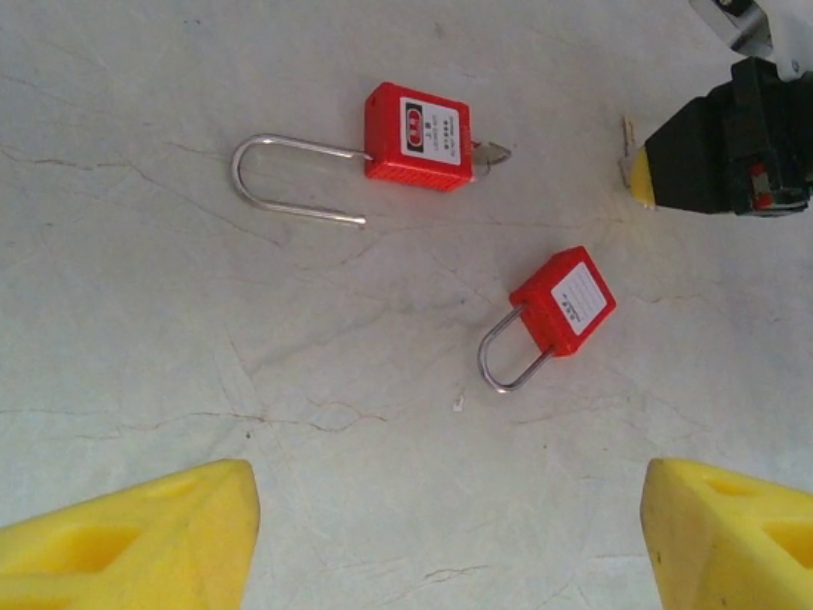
To crop this photo so the small red square plastic padlock at (418, 135) is cut out but the labelled red padlock at (563, 302) stays in, which side should be trimmed: right or left?
Answer: Left
From the viewpoint of someone standing in front of the camera but facing toward the lens, on which side, right or left, does the small red square plastic padlock at (418, 135) sit relative to the labelled red padlock at (563, 302)?
Answer: Right
